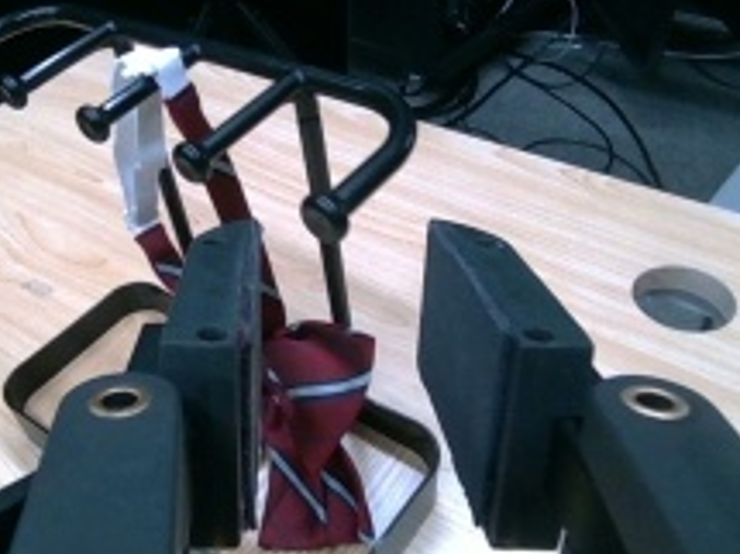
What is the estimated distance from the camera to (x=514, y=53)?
192.4 cm

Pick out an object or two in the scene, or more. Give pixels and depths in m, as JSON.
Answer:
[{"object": "white strap", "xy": [135, 139], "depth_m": 0.261}]

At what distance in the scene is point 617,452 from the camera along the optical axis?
0.067 metres

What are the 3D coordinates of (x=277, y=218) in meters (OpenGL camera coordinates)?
(-0.061, 0.038, -0.477)

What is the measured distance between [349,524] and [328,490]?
0.61 inches

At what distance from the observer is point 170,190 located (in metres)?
0.322

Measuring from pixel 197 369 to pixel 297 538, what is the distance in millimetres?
247

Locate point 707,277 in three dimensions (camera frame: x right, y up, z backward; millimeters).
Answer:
(179, 0, -425)

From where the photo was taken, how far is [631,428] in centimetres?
6.9

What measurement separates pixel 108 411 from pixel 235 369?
0.044 ft

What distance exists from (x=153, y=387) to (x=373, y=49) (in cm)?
175.6

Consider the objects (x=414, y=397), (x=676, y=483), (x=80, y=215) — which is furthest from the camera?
(x=80, y=215)

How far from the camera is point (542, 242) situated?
1.471ft

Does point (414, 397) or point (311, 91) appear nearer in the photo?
point (311, 91)

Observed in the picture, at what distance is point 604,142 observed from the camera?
1.624 meters

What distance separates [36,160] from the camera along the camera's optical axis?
0.545 meters

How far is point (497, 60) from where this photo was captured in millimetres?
1901

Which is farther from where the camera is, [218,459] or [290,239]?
[290,239]
